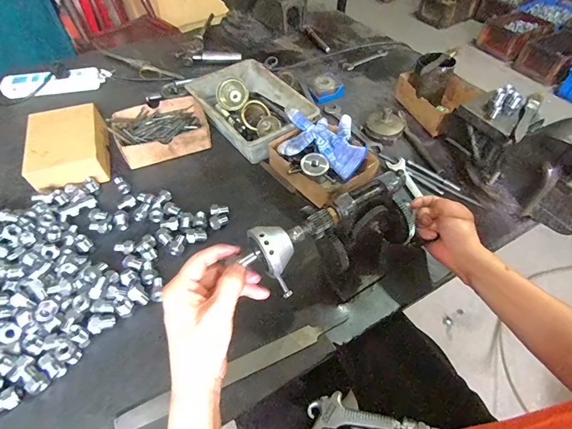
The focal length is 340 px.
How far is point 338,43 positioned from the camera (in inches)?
39.38

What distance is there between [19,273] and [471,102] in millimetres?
889

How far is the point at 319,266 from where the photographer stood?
49.1 cm

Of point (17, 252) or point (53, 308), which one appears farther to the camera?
point (17, 252)

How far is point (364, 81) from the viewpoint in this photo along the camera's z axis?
85.4 centimetres

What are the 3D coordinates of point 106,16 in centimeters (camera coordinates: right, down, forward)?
(-97.7, -108.1, 184.4)

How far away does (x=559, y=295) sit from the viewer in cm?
126.6

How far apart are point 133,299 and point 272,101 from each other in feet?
1.617

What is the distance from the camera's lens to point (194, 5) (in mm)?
1975

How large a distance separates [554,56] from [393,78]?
187.1 centimetres

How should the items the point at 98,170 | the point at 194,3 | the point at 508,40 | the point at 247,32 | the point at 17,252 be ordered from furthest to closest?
the point at 508,40 → the point at 194,3 → the point at 247,32 → the point at 98,170 → the point at 17,252

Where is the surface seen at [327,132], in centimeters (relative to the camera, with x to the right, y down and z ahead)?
(7.6, -15.1, 62.0)

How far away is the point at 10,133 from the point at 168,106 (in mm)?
353

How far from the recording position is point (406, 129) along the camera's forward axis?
2.322 ft

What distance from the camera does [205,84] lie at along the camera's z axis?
2.412ft

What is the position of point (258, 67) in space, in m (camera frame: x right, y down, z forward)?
(-0.060, -0.328, 0.753)

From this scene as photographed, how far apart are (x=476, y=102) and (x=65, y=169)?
828 mm

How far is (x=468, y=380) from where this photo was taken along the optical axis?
1061mm

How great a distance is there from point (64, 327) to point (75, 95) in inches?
23.87

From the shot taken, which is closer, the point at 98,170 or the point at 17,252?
the point at 17,252

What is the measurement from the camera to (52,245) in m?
0.511

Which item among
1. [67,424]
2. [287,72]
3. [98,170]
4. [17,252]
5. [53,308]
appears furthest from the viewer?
[287,72]

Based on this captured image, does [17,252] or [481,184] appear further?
[481,184]
